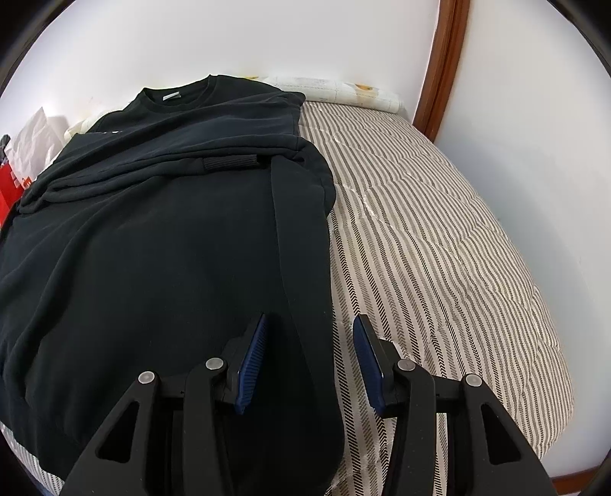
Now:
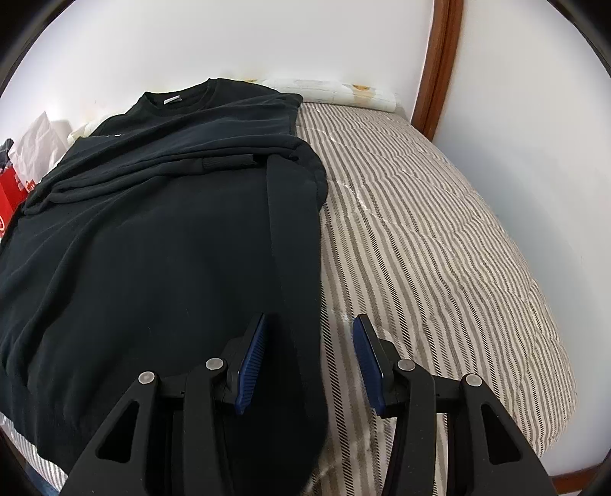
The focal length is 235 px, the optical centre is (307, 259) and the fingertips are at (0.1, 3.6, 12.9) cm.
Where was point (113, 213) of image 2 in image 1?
[110, 215]
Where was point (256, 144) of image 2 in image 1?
[259, 143]
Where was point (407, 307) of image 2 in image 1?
[416, 318]
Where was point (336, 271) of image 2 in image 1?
[344, 281]
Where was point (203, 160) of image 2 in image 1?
[204, 160]
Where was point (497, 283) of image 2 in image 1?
[502, 291]
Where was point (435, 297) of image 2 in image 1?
[443, 307]
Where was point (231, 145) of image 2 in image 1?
[232, 144]
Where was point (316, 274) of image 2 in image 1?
[326, 285]
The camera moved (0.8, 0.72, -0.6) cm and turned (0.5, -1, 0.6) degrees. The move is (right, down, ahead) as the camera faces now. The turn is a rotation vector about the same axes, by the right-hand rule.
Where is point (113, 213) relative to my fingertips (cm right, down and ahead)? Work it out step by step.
Same point in image 1: (110, 215)
Lens distortion: too large to triangulate
Depth by eye ≈ 15.0 cm
Right of the camera ≈ -17.1 cm
Down from the camera ≈ -4.1 cm
Offset = (right, down, depth) - fingertips = (-17.1, -4.1, 15.0) - (0.1, 3.6, 12.9) = (-17.2, -7.7, 2.1) cm
Between the fingers? no
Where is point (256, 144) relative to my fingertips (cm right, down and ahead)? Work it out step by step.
Same point in image 1: (259, 143)
Lens distortion: too large to triangulate
Depth by eye ≈ 21.1 cm
Right of the camera ≈ -5.1 cm
Down from the camera ≈ -11.6 cm
Offset = (right, down, depth) - fingertips = (-5.1, -11.6, 21.1) - (0.1, 3.6, 12.9) = (-5.2, -15.2, 8.2) cm
Between the fingers? no
